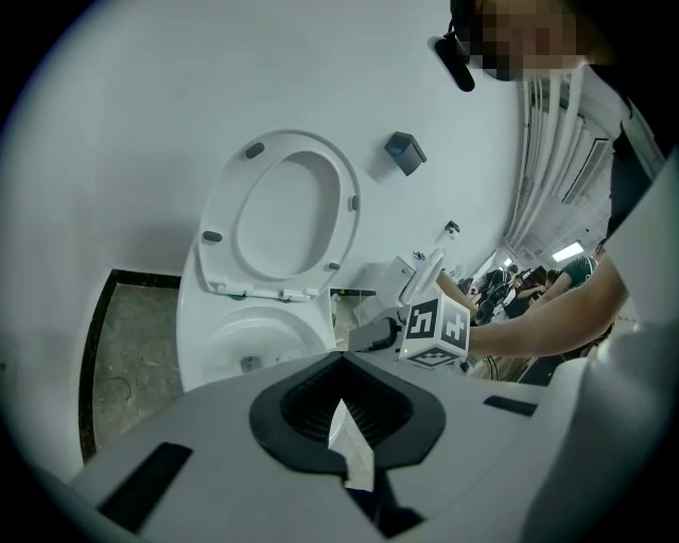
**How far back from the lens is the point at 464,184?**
103.1 cm.

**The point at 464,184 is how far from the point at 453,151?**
40.4 cm.

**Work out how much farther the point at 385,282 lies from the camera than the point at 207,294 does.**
77.7 cm.

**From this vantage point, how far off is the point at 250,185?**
27.2 cm.

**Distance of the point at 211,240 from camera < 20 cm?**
No.

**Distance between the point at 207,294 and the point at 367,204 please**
80.3 cm.

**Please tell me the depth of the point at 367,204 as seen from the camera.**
81.6 cm.

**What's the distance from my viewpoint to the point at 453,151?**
76.1 cm.

